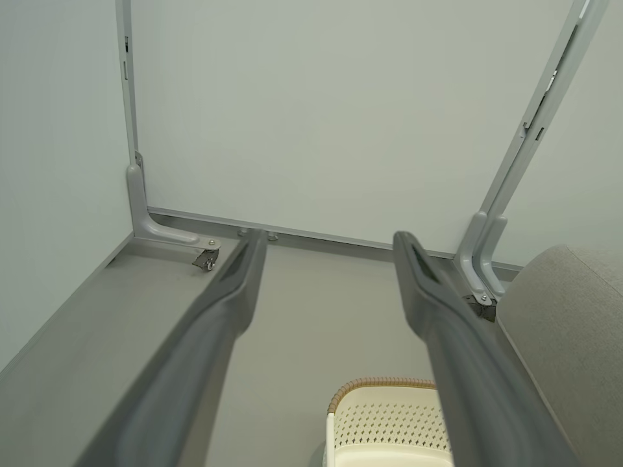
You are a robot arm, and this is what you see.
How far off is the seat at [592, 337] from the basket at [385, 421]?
Approx. 351 millimeters.
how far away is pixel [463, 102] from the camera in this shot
Approx. 744 millimeters.
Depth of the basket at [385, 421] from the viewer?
Approx. 519 millimeters.
